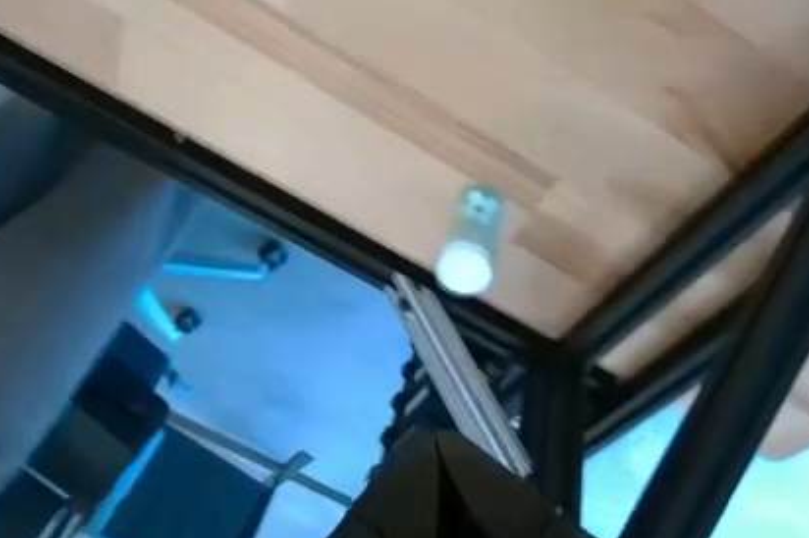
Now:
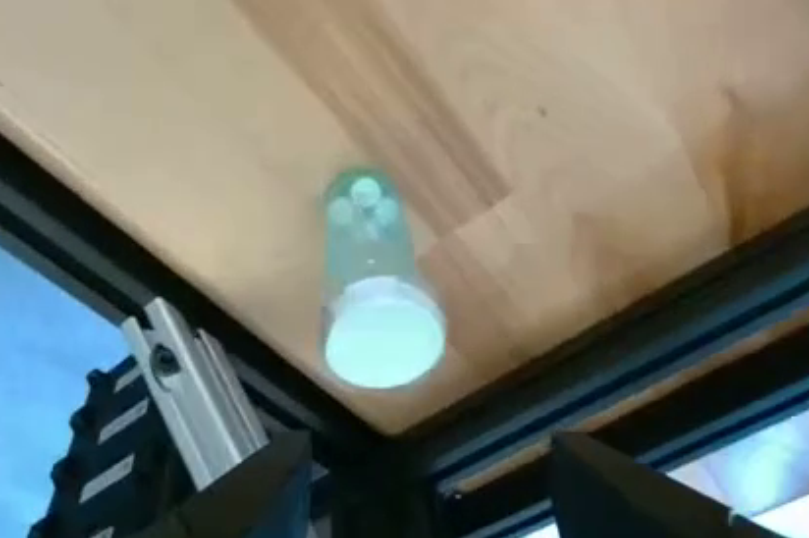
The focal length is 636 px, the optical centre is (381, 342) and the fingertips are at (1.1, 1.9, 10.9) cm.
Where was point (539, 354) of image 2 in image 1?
[632, 273]
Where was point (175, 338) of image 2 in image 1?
[407, 292]
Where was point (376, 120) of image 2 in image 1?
[465, 159]
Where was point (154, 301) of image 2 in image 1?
[395, 275]
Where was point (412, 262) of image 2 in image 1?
[511, 230]
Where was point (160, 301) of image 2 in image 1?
[398, 274]
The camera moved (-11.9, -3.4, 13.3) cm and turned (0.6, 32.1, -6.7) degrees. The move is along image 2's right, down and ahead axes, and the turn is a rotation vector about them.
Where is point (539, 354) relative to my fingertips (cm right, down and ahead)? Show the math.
Match in image 1: (632, 273)
Lens distortion: small
With the camera's turn undone = (632, 273) rotated by (-0.6, -32.1, 6.7) degrees = (269, 291)
Shift in x = 269 - 539 = -270 px
Pixels from centre = 269 - 381 = -112 px
Depth = (focal length * move right - pixels from centre * move ahead) / shift = (636 * (-11.9) - (-112) * 13.3) / (-270) = (-7568.4 - (-1489.6)) / (-270) = -6078.8 / (-270) = 22.5 cm
Right of the camera = (x - centre x) * depth / focal length = (539 - 381) * 22.5 / 636 = 5.6 cm
Down from the camera = (y - centre y) * depth / focal length = (354 - 342) * 22.5 / 636 = 0.4 cm
From the fingertips = (right, down, depth) - fingertips = (5.6, 0.4, 22.5) - (1.1, 1.9, 10.9) = (4.5, -1.5, 11.6) cm
Between the fingers? no
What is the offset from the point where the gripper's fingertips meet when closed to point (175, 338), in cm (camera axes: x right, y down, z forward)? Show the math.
Match in image 1: (407, 292)
Lens distortion: small
With the camera's turn undone = (407, 292) rotated by (-0.6, -32.1, 6.7) degrees = (25, 272)
Shift in x = 25 - 175 = -150 px
Pixels from centre = 25 - 381 = -356 px
Depth = (focal length * move right - pixels from centre * move ahead) / shift = (636 * (-11.9) - (-356) * 13.3) / (-150) = (-7568.4 - (-4734.8)) / (-150) = -2833.6 / (-150) = 18.9 cm
Right of the camera = (x - centre x) * depth / focal length = (175 - 381) * 18.9 / 636 = -6.1 cm
Down from the camera = (y - centre y) * depth / focal length = (338 - 342) * 18.9 / 636 = -0.1 cm
From the fingertips = (right, down, depth) - fingertips = (-6.1, -0.1, 18.9) - (1.1, 1.9, 10.9) = (-7.2, -2.0, 8.0) cm
Between the fingers? no
